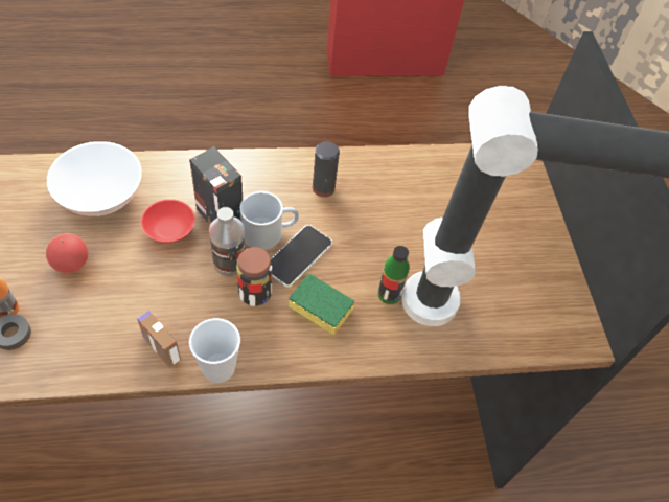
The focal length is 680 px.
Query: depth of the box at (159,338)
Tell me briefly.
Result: Approximately 1.25 m.
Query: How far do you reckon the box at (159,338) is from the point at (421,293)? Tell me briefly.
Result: ~0.51 m
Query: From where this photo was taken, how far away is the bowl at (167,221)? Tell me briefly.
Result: Maybe 1.49 m.
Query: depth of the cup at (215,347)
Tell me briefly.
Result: 1.30 m or so.
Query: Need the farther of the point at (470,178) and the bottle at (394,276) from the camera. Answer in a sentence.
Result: The more distant is the bottle at (394,276).
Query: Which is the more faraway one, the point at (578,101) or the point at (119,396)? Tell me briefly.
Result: The point at (578,101), I'd say.
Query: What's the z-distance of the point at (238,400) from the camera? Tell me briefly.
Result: Looks like 2.21 m.
